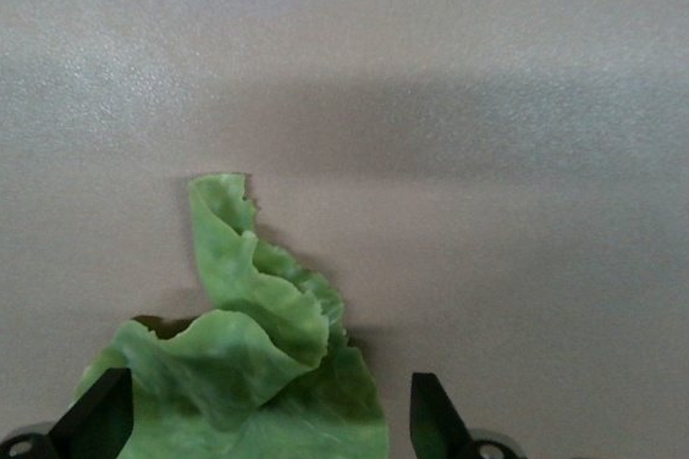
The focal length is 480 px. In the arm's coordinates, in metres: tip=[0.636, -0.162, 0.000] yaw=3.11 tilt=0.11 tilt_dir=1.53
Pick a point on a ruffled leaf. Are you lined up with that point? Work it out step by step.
Ruffled leaf: pixel (255, 408)
Going straight down, the gripper lands at: (272, 395)
Gap right in the picture ≈ -0.005 m
Gap up in the picture ≈ -0.001 m
Picture right, in the arm's axes = (cos(yaw), sin(yaw)) = (cos(3.11), sin(3.11)) = (-1.000, 0.032)
Picture up, in the arm's axes = (-sin(yaw), cos(yaw)) = (-0.032, -1.000)
Move = gap right × picture right + gap up × picture up = -0.005 × (-1.000, 0.032) + (-0.001) × (-0.032, -1.000) = (0.005, 0.001) m
Target = tip + move = (0.636, -0.162) + (0.005, 0.001) = (0.641, -0.161) m
Distance to move = √(0.005² + 0.001²) = 0.005 m
Lined up (within 0.02 m)? 0.005 < 0.02, so yes
